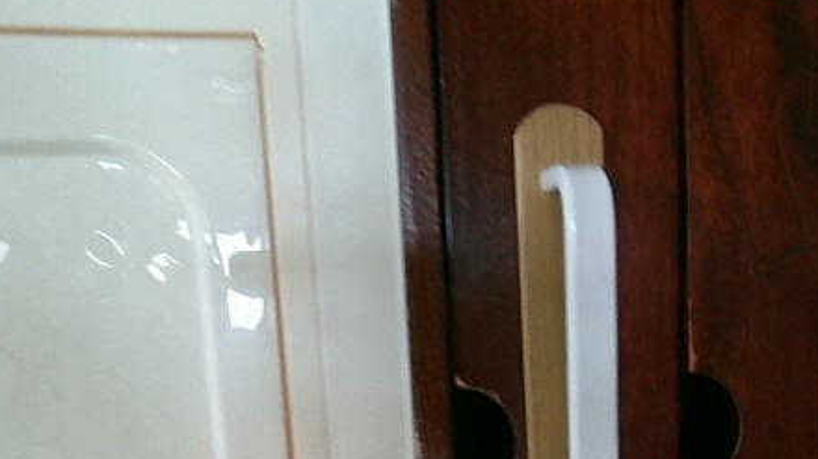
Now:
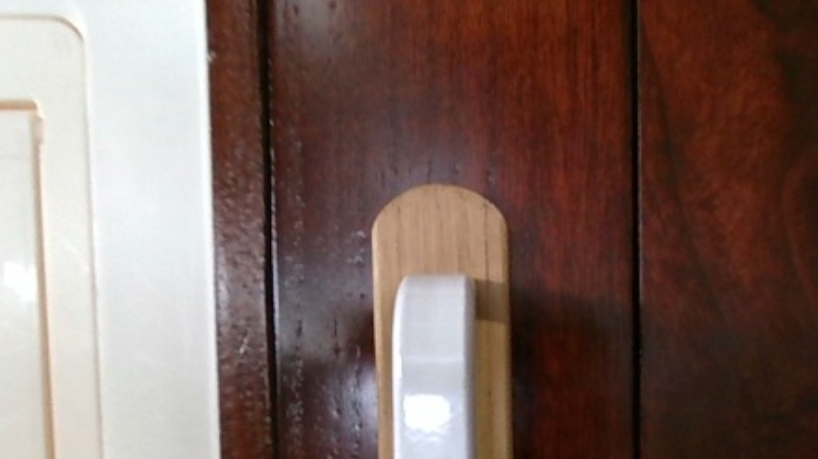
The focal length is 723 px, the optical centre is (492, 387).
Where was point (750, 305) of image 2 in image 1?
[755, 185]
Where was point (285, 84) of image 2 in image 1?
[449, 28]
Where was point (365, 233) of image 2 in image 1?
[507, 139]
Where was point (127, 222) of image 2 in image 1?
[332, 127]
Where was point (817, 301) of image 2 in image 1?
[794, 182]
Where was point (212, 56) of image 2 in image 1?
[395, 3]
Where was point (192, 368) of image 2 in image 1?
[382, 235]
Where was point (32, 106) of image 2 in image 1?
[254, 37]
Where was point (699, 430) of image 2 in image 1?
[724, 268]
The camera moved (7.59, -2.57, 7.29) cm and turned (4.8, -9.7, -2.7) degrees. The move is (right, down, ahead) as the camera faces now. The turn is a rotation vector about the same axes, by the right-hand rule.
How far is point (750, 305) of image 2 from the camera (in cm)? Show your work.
Match in image 1: (755, 185)
Lens distortion: small
With the camera's turn undone = (755, 185) rotated by (-4.8, 9.7, 2.7) degrees = (906, 252)
Disparity in x = 906 − 750 = 156 px
Pixels from centre = 906 − 492 = 414 px
Depth = (focal length × move right − pixels from centre × move ahead) / disparity = (723 × 7.59 − 414 × 7.29) / 156 = (5487.57 − 3018.06) / 156 = 2469.51 / 156 = 15.8 cm
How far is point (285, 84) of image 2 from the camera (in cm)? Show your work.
Match in image 1: (449, 28)
Lens distortion: small
With the camera's turn undone = (449, 28) rotated by (-4.8, 9.7, 2.7) degrees = (586, 100)
Disparity in x = 586 − 285 = 301 px
Pixels from centre = 586 − 492 = 94 px
Depth = (focal length × move right − pixels from centre × move ahead) / disparity = (723 × 7.59 − 94 × 7.29) / 301 = (5487.57 − 685.26) / 301 = 4802.31 / 301 = 16.0 cm
